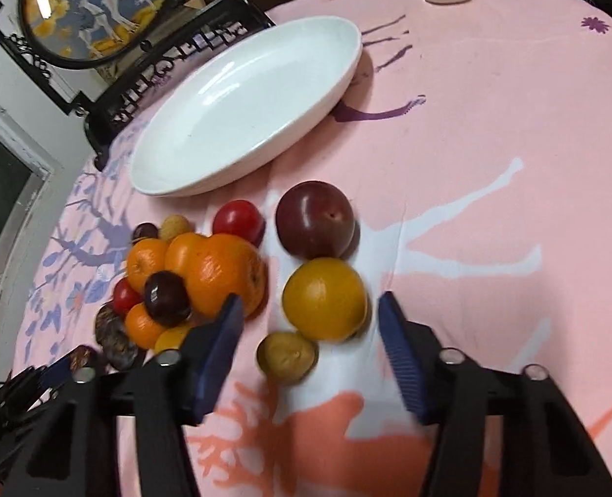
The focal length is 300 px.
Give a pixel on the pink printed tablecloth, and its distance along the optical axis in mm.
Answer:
[535, 147], 125 mm

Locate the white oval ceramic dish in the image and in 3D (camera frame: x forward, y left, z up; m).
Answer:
(246, 109), at (0.266, 0.059, 0.134)

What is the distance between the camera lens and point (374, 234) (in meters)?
0.15

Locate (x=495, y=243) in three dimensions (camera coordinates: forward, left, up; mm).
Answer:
(119, -87, 1)

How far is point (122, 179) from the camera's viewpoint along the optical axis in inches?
13.69

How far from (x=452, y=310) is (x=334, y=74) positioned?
0.21m

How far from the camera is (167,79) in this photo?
1.557 feet

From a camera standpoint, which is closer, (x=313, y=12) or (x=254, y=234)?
(x=254, y=234)

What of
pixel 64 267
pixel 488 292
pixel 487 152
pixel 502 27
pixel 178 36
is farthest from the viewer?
pixel 178 36

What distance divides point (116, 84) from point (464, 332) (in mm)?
586

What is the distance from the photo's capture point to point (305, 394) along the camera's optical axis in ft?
0.42

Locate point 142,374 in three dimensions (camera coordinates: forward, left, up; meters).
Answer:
(0.069, 0.044, -0.035)

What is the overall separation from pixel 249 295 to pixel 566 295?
14.9cm

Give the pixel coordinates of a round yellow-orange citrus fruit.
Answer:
(324, 298)

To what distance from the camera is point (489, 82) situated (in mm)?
158

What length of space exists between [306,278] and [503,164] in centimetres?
11.9

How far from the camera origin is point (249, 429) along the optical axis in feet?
0.43

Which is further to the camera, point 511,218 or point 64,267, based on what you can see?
point 64,267

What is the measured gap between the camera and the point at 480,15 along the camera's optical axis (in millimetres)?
197

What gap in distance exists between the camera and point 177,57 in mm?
403
